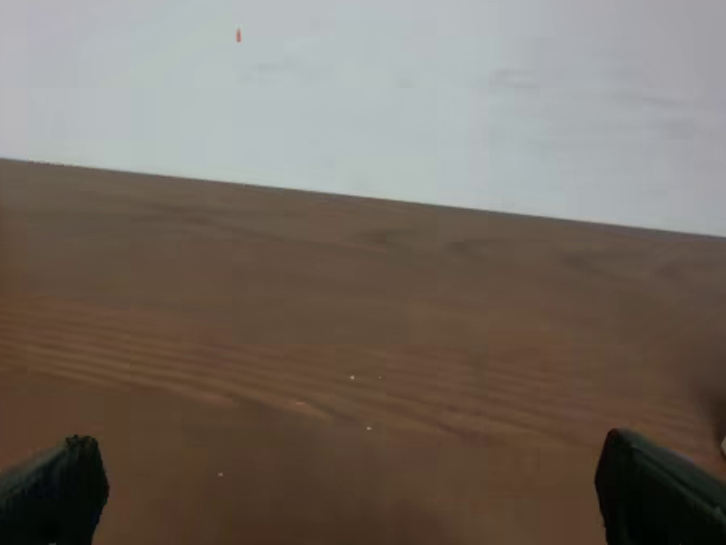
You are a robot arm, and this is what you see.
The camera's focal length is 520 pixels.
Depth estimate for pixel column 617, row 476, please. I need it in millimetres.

90 mm

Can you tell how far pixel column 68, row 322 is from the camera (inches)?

15.1 in

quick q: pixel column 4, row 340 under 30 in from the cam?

yes

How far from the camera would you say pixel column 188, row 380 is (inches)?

13.5 in

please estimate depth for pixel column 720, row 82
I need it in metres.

0.529 m

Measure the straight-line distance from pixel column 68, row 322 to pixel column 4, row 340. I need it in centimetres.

4.3 cm

